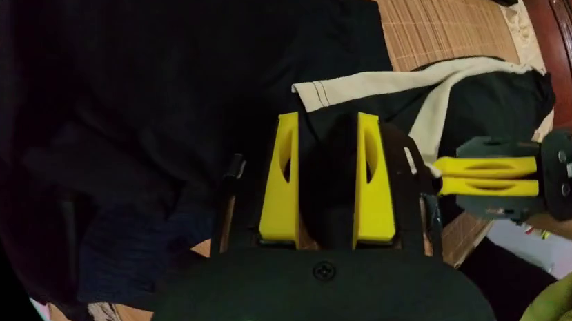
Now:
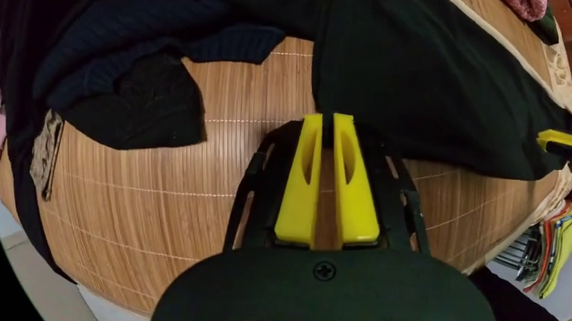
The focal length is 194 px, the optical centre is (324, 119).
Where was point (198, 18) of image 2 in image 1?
[178, 231]
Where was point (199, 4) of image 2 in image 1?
[170, 222]
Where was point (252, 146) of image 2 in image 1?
hidden
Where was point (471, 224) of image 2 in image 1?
[454, 236]
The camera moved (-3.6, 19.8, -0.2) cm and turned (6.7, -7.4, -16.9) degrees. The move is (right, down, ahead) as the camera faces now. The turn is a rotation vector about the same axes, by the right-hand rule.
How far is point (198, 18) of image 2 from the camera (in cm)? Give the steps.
Match in image 1: (178, 231)
Lens distortion: too large to triangulate
Depth by eye ≈ 16.4 cm
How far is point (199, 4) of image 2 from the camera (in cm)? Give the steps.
Match in image 1: (170, 222)
Lens distortion: too large to triangulate
Depth by eye ≈ 15.8 cm
